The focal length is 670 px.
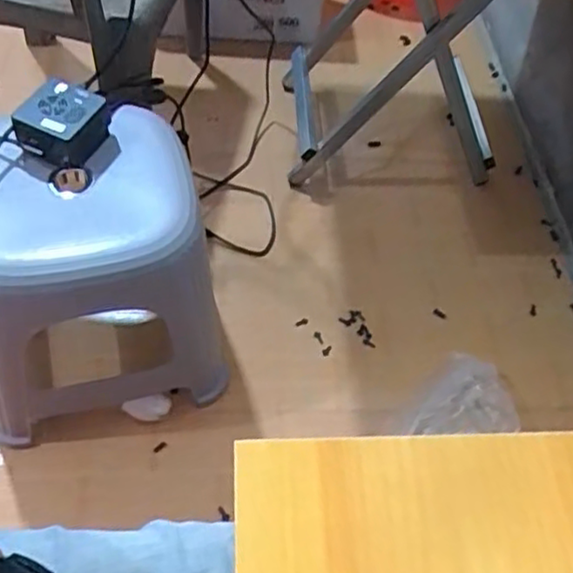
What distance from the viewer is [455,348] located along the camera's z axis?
0.966m

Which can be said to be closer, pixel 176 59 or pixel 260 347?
pixel 260 347

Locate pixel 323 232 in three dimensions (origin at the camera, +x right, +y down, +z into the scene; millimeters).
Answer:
(60, -87, 1080)

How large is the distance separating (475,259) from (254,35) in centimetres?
69.6

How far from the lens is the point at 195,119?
1.204 meters

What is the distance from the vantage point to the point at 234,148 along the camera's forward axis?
125.8cm

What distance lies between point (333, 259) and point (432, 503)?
0.713 metres

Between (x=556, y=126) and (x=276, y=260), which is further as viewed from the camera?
(x=556, y=126)

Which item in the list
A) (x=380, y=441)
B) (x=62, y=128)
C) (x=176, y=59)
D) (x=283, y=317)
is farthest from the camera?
(x=176, y=59)

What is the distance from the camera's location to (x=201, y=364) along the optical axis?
0.838 metres

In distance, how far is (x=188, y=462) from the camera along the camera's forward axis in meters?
0.853

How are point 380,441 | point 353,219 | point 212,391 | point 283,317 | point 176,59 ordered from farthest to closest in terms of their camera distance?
point 176,59 > point 353,219 > point 283,317 > point 212,391 > point 380,441

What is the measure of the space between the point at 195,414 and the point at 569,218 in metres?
0.671

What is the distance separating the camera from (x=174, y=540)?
392mm

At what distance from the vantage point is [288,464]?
355 mm

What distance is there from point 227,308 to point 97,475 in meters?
0.287

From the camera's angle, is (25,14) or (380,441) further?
(25,14)

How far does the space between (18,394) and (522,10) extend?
103.7 cm

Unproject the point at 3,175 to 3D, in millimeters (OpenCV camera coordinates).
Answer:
(-299, -118, 714)

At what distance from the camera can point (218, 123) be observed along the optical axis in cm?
124.8

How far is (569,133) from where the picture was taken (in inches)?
43.23

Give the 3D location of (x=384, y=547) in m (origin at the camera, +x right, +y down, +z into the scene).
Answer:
(0.049, 0.129, 0.339)

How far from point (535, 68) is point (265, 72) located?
1.661 ft
